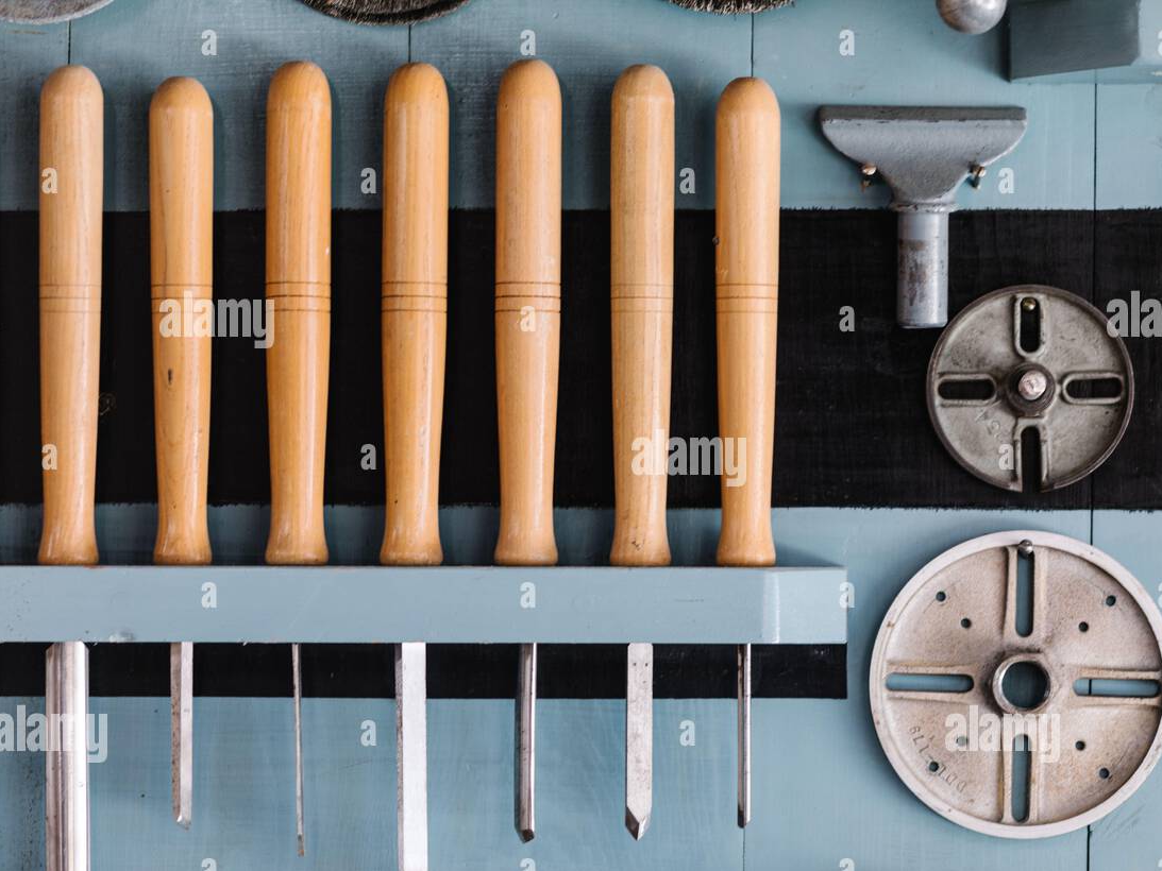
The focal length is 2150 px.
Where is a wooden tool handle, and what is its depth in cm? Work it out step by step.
Pixel: (300, 303)
Opposite edges: (296, 560), (300, 63)
Apparent size = √((300 − 296)² + (560 − 63)²) = 497 px
Actual size ≈ 24.4 cm
Distance = focal length × actual size / apparent size = 2150 × 24.4 / 497 = 105.6 cm
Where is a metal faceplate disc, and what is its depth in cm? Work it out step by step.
Pixel: (979, 685)
Opposite edges: (902, 776), (1145, 592)
Apparent size = √((1145 − 902)² + (776 − 592)²) = 305 px
Actual size ≈ 15.6 cm
Distance = focal length × actual size / apparent size = 2150 × 15.6 / 305 = 110.0 cm
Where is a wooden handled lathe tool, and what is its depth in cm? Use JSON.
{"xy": [410, 416], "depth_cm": 105.1}
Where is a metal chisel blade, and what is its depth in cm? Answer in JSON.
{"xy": [410, 780], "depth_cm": 105.1}
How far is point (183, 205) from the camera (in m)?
1.055
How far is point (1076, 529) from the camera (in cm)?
110.0
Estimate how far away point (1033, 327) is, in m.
1.096
